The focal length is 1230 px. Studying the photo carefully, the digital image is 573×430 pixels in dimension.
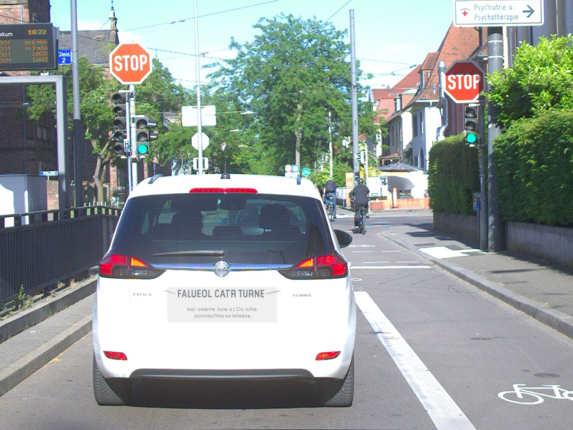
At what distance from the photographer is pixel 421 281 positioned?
64.7ft

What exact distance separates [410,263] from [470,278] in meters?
3.71

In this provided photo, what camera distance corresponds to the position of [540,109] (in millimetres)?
21577

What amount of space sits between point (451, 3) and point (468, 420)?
1735cm

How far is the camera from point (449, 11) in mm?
24484

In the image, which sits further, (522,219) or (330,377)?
(522,219)

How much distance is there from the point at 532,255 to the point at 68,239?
1086 centimetres

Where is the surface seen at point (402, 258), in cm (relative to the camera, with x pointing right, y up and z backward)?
(238, -89, -2527)

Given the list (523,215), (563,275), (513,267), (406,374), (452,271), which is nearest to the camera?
(406,374)

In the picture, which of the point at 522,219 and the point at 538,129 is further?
the point at 522,219

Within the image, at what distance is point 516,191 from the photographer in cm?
2391

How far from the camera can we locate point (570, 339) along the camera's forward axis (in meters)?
12.6

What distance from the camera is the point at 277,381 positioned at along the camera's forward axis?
25.2 ft

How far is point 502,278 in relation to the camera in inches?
744

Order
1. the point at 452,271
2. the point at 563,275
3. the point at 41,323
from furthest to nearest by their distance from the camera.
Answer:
1. the point at 452,271
2. the point at 563,275
3. the point at 41,323

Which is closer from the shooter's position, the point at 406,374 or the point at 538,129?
the point at 406,374

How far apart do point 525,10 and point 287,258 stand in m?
18.0

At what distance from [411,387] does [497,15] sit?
16.1 meters

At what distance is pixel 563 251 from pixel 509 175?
13.0 feet

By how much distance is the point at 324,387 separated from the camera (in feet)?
25.6

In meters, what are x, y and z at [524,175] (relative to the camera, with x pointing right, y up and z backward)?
(4.49, 0.75, -23.12)

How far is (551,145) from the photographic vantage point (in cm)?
2055

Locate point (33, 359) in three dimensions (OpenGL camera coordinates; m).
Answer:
(-2.12, -1.20, -10.29)
